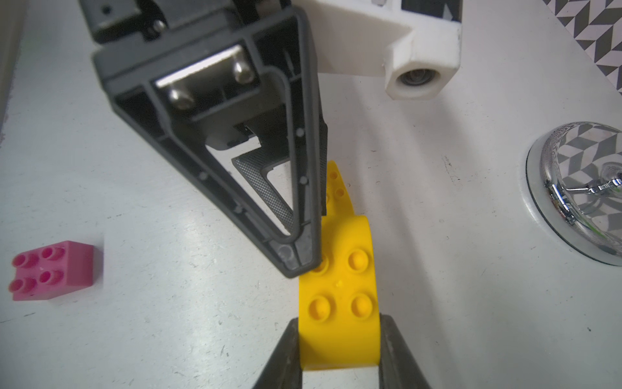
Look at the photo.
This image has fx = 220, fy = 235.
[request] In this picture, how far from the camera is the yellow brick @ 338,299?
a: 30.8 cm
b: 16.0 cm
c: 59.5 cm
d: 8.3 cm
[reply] d
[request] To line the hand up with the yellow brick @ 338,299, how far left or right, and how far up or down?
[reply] Right: 0.2 cm, then up: 2.0 cm.
